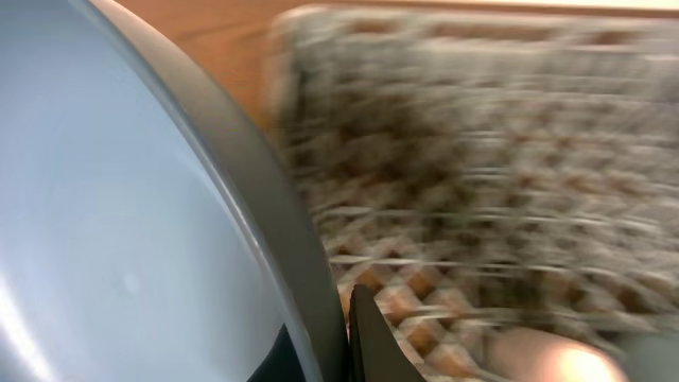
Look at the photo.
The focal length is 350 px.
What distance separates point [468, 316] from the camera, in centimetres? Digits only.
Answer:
35.7
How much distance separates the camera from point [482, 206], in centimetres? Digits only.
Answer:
40.1
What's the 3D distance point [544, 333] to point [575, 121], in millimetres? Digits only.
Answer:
293
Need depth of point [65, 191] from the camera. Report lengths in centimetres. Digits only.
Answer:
14.0
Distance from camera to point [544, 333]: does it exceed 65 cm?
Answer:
No.
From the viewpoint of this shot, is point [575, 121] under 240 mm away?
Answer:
No.
